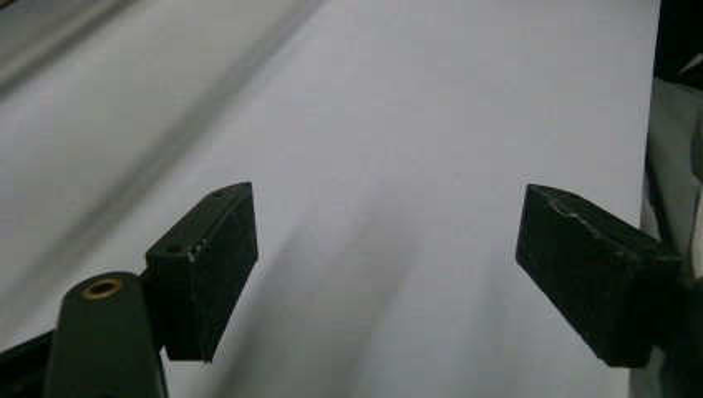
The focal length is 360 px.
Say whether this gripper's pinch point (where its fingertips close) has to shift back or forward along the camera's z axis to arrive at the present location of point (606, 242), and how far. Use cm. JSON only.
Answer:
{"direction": "back", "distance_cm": 4.2}

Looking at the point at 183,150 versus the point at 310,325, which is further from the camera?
the point at 183,150

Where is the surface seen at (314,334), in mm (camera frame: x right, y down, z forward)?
(-12, 45, 119)

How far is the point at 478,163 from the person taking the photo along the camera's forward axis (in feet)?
0.542

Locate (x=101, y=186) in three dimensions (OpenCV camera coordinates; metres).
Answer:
(-0.091, -0.004, 0.130)

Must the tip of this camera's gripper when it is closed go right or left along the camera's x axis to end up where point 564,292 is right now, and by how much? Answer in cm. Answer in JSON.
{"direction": "right", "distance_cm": 3.9}

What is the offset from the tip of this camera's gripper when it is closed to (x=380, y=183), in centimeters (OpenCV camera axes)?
(0.2, -1.3, 3.8)

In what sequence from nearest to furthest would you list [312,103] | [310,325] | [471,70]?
[310,325], [312,103], [471,70]

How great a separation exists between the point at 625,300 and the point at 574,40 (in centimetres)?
21.7

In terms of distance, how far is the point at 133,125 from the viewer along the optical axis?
144mm

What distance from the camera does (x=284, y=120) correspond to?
0.515 ft

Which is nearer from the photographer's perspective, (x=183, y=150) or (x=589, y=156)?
(x=183, y=150)

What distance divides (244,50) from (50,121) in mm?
84

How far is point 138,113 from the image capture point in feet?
0.480

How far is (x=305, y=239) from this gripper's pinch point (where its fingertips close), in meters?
0.036

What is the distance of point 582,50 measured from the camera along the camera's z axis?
0.724 ft

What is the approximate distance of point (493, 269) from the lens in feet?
0.465

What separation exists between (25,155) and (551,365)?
20.6 cm

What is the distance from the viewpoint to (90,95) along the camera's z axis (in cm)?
14.6

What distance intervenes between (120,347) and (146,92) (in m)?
0.131

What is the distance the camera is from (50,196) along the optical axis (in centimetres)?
12.5

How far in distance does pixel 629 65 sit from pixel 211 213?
0.265 m

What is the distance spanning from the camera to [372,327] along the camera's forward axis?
0.123 meters

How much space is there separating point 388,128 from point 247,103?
0.210 ft

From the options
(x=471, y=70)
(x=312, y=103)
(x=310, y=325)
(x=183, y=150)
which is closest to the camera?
(x=310, y=325)

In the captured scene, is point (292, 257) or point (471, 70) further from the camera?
point (471, 70)

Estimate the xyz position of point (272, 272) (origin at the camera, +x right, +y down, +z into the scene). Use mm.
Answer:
(-27, 26, 126)
